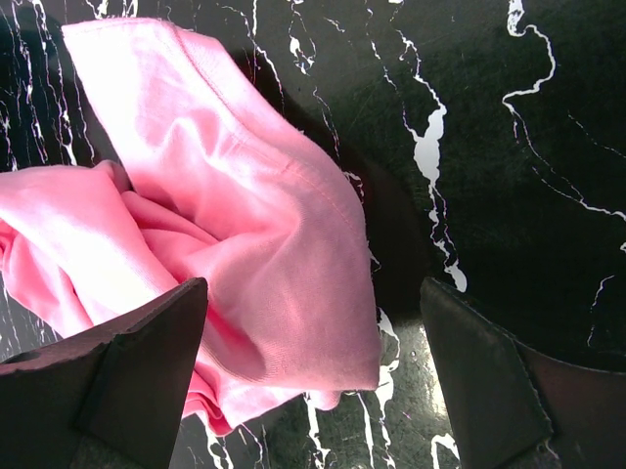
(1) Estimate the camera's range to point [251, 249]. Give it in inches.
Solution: ~6.3 inches
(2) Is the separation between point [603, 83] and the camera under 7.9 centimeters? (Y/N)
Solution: N
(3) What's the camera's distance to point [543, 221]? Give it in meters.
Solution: ~0.132 meters
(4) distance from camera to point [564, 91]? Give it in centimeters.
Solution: ~12.3 centimeters
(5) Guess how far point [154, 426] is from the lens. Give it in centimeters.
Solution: ~10.2 centimeters
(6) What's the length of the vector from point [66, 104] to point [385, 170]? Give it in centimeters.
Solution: ~31.2 centimeters
